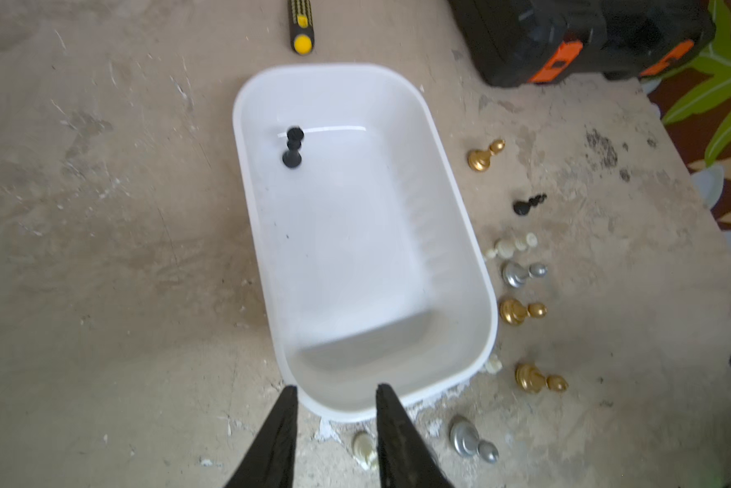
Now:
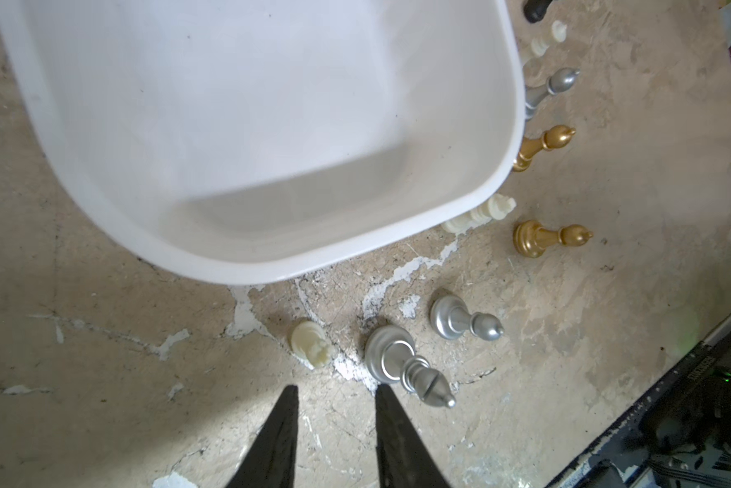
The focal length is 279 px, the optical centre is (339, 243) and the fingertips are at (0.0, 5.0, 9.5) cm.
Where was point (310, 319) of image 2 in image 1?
[366, 432]
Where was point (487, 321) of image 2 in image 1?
[487, 448]
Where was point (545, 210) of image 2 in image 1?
[541, 353]
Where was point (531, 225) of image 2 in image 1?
[528, 368]
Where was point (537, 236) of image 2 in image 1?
[531, 378]
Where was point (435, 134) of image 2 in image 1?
[448, 309]
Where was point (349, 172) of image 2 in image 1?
[393, 329]
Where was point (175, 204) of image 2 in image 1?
[294, 352]
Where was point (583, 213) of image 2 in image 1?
[577, 355]
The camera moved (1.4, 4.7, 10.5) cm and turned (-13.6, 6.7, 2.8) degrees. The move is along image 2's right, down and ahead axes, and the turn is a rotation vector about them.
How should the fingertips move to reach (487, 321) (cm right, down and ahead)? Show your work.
Same point in image 1: (487, 448)
Lens distortion: small
Without the rotation = (487, 448) rotated by (13.6, -6.7, -2.8) degrees = (439, 348)
Disparity in x = 439 − 487 = -48 px
Pixels from centre = 439 − 339 = 100 px
Depth = (focal length × move right − pixels from centre × move ahead) ÷ disparity = (279 × 1.4 − 100 × 10.5) ÷ (-48) = (390.6 − 1050) ÷ (-48) = -659.4 ÷ (-48) = 13.7 cm
Right of the camera ≈ 7.3 cm
Down from the camera ≈ 3.6 cm
From the fingertips = (right, down, depth) − fingertips = (7.3, 3.6, 13.7) − (0.0, 5.0, 9.5) = (7.3, -1.4, 4.2) cm
Would closing now pinch that exact spot? no
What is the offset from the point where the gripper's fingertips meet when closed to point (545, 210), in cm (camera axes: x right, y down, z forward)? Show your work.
Same point in image 1: (541, 353)
Lens distortion: small, but non-square pixels can throw off triangulation
Depth by eye ≈ 21.4 cm
Right of the camera = (x − centre x) × depth ÷ focal length = (545 − 339) × 21.4 ÷ 279 = 15.8 cm
Down from the camera = (y − centre y) × depth ÷ focal length = (210 − 243) × 21.4 ÷ 279 = -2.5 cm
From the fingertips = (right, down, depth) − fingertips = (15.8, -2.5, 21.4) − (0.0, 5.0, 9.5) = (15.8, -7.5, 11.9) cm
Would closing now pinch that exact spot? no
